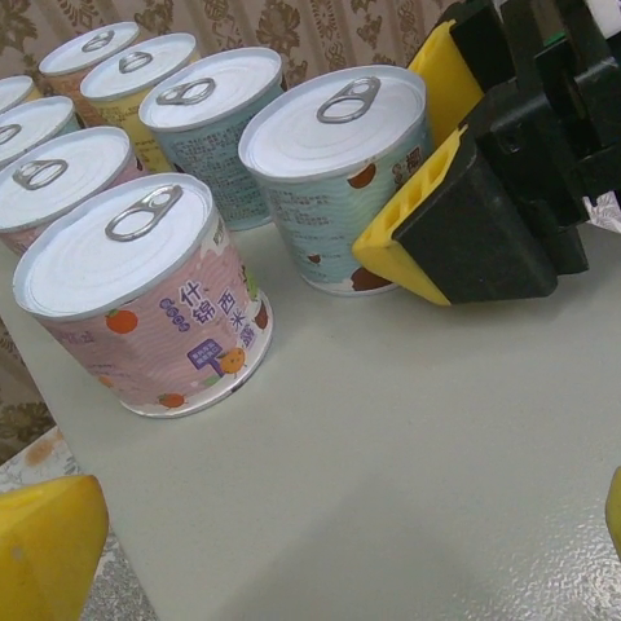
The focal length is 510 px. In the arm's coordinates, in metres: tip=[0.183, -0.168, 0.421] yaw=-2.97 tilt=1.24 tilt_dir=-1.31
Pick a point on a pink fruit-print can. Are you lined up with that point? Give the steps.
Pink fruit-print can: pixel (139, 281)
Spot straight below the gripper: (409, 588)
Offset right in the image ≈ -0.067 m
Offset up in the image ≈ 0.075 m
Image right, in the arm's axes = (cos(yaw), sin(yaw)) = (cos(-2.97), sin(-2.97)) = (-0.985, -0.171)
Image up, in the arm's axes = (-sin(yaw), cos(yaw)) = (0.171, -0.985)
Move = offset right × image right + offset up × image up = -0.067 × (-0.985, -0.171) + 0.075 × (0.171, -0.985) = (0.079, -0.062) m
Goal = tip + move = (0.183, -0.168) + (0.079, -0.062) = (0.262, -0.230) m
Distance to move = √(0.079² + (-0.062)²) = 0.100 m
Lined up (within 0.02 m)? 0.100 ≥ 0.02, so no
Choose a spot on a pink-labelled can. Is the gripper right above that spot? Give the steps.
Pink-labelled can: pixel (38, 188)
Spot straight below the gripper: (409, 588)
Offset right in the image ≈ -0.143 m
Offset up in the image ≈ 0.156 m
Image right, in the arm's axes = (cos(yaw), sin(yaw)) = (cos(-2.97), sin(-2.97)) = (-0.985, -0.171)
Image up, in the arm's axes = (-sin(yaw), cos(yaw)) = (0.171, -0.985)
Move = offset right × image right + offset up × image up = -0.143 × (-0.985, -0.171) + 0.156 × (0.171, -0.985) = (0.168, -0.129) m
Goal = tip + move = (0.183, -0.168) + (0.168, -0.129) = (0.351, -0.297) m
Distance to move = √(0.168² + (-0.129)²) = 0.212 m
Lined up (within 0.02 m)? 0.212 ≥ 0.02, so no
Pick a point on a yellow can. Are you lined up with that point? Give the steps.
Yellow can: pixel (115, 87)
Spot straight below the gripper: (409, 588)
Offset right in the image ≈ -0.133 m
Offset up in the image ≈ 0.249 m
Image right, in the arm's axes = (cos(yaw), sin(yaw)) = (cos(-2.97), sin(-2.97)) = (-0.985, -0.171)
Image up, in the arm's axes = (-sin(yaw), cos(yaw)) = (0.171, -0.985)
Move = offset right × image right + offset up × image up = -0.133 × (-0.985, -0.171) + 0.249 × (0.171, -0.985) = (0.174, -0.223) m
Goal = tip + move = (0.183, -0.168) + (0.174, -0.223) = (0.357, -0.391) m
Distance to move = √(0.174² + (-0.223)²) = 0.283 m
Lined up (within 0.02 m)? 0.283 ≥ 0.02, so no
